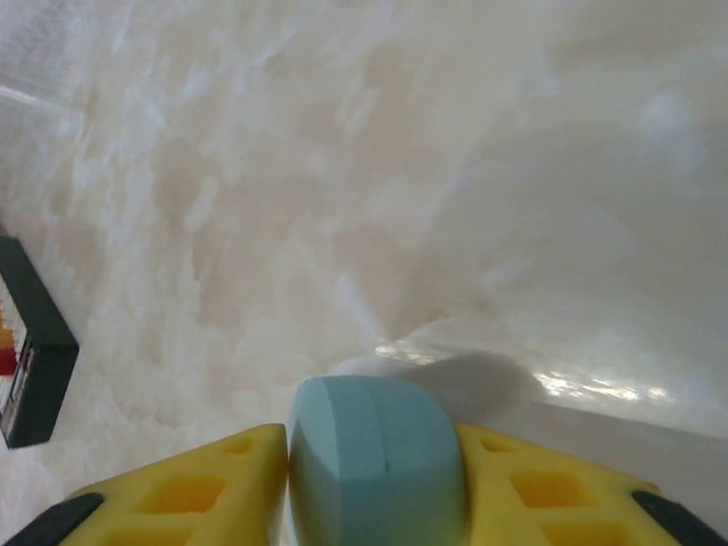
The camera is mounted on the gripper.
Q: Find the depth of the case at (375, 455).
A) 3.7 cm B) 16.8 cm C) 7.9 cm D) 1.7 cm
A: C
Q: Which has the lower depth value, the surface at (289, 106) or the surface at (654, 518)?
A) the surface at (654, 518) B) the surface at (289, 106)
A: A
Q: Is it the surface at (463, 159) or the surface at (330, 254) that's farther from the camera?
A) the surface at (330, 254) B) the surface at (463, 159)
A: A
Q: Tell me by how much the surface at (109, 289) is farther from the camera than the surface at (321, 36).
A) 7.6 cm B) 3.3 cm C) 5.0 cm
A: A
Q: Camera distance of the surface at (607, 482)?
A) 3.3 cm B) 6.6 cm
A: B
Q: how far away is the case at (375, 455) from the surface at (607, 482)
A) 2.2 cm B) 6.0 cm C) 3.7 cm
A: C
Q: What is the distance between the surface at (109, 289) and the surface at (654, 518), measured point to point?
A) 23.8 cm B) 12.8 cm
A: A
